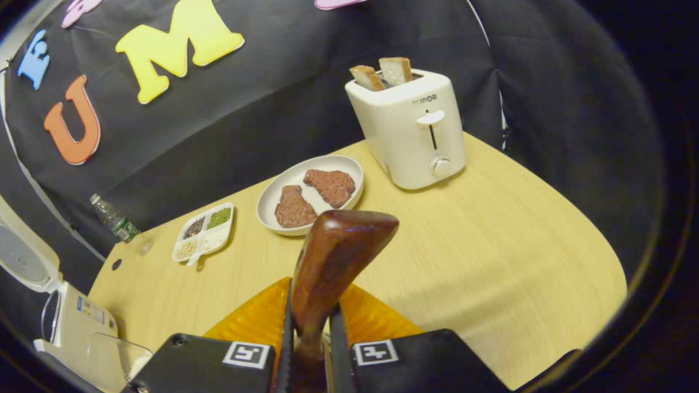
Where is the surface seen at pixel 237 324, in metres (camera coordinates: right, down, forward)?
(-0.047, 0.068, 0.084)

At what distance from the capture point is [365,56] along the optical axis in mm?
519

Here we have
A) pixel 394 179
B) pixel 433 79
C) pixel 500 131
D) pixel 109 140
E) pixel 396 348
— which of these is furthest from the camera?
pixel 500 131

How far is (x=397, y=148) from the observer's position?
0.984ft

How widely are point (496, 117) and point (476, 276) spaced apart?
2.555 ft

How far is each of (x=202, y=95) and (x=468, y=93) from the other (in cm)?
79.5

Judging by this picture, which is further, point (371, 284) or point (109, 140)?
point (109, 140)

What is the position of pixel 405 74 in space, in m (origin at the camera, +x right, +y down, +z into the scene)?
(0.092, -0.203, 0.304)

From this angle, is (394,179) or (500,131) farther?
(500,131)

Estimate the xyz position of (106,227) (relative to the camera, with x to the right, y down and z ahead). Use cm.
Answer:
(-89.0, 15.5, 51.9)

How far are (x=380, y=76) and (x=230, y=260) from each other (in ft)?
1.478

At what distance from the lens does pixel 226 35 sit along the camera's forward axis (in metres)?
0.402

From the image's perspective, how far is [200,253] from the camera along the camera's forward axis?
353 millimetres

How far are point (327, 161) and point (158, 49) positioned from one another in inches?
23.58

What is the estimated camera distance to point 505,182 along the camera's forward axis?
293 mm

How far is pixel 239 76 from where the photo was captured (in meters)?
0.469

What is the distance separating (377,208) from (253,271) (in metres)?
0.206

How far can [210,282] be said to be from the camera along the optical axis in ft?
0.993

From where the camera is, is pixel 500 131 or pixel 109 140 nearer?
pixel 109 140

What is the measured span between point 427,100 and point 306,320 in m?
0.279

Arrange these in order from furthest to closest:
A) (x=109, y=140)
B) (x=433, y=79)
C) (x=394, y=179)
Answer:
(x=109, y=140), (x=394, y=179), (x=433, y=79)

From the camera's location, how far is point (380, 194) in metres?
0.364

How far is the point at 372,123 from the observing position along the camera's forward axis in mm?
315
